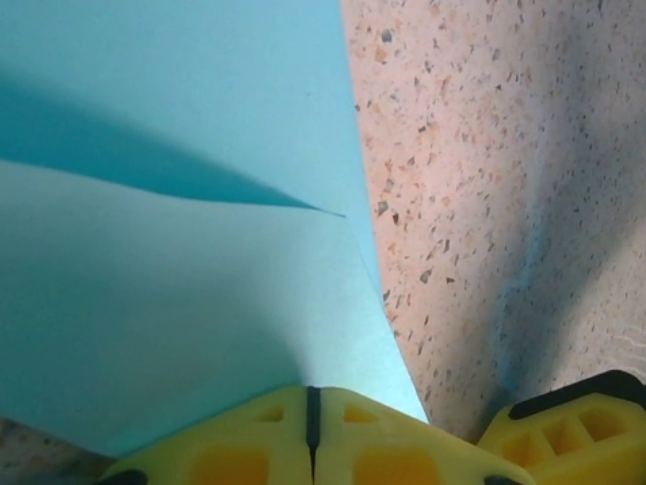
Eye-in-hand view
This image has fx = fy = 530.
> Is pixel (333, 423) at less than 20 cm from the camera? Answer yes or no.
yes
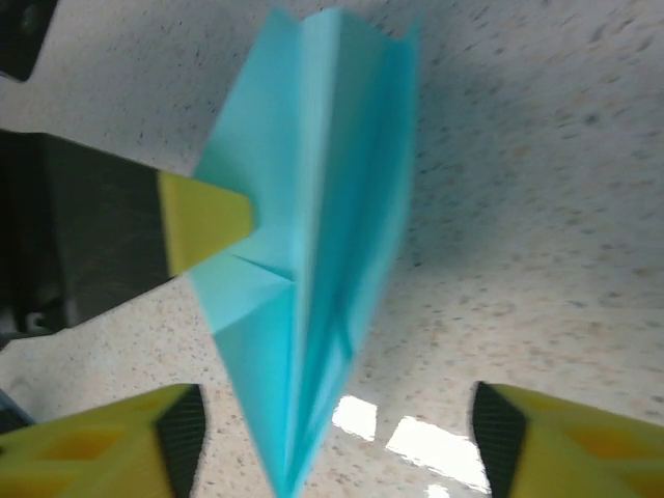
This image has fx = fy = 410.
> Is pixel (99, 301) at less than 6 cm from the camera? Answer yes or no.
no
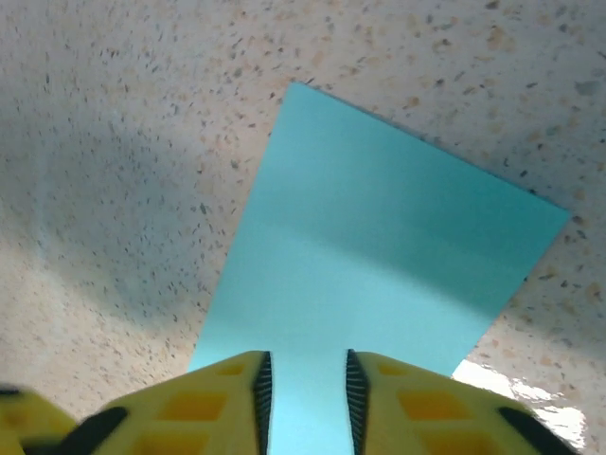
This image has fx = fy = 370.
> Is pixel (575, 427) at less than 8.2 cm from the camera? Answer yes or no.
no
